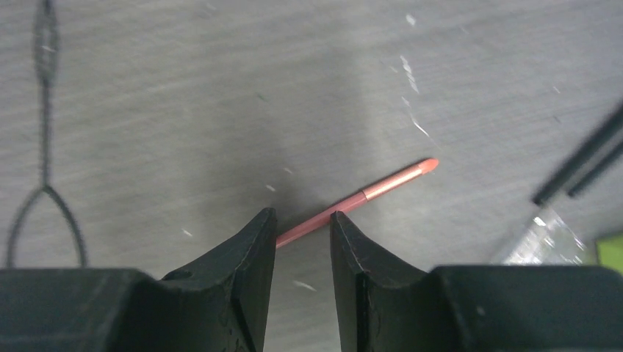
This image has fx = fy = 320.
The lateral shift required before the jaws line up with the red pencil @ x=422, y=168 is 6 centimetres to the right.
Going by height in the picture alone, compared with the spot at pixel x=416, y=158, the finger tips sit lower.
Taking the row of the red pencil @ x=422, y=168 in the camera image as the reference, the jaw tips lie below it.
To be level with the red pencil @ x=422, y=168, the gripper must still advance 2 centimetres.
